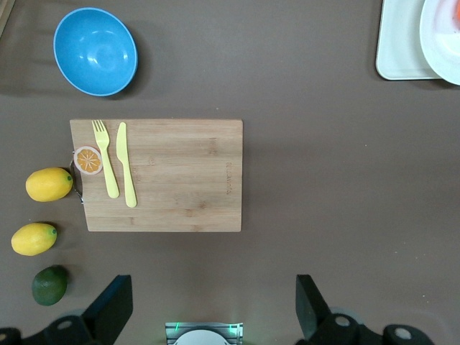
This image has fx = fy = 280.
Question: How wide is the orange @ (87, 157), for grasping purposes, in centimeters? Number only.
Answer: 5.4

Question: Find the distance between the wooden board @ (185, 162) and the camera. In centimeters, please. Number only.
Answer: 55.3

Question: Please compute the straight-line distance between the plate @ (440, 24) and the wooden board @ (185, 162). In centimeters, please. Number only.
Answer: 52.6

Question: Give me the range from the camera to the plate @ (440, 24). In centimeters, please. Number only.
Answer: 49.5

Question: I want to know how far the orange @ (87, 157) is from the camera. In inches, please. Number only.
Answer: 21.3

